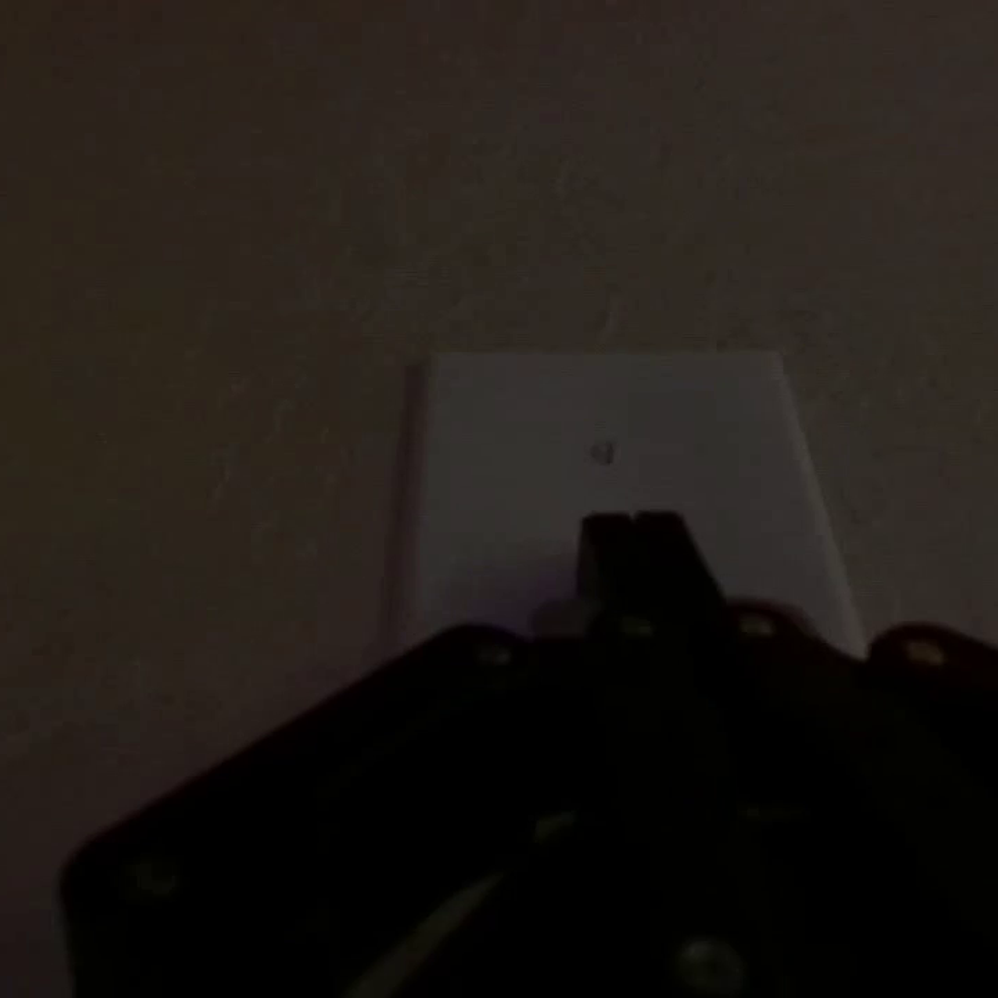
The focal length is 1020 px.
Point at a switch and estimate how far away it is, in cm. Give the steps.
Pixel: (610, 487)
Edges: (398, 502), (824, 502)
Span in the image = 824 - 398 = 426 px
Real span ≈ 8.2 cm
Depth = focal length · real span / span in the image = 1020 · 8.2 / 426 = 19.6 cm
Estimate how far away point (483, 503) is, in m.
0.199
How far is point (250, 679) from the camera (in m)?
0.175
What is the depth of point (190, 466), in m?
0.210
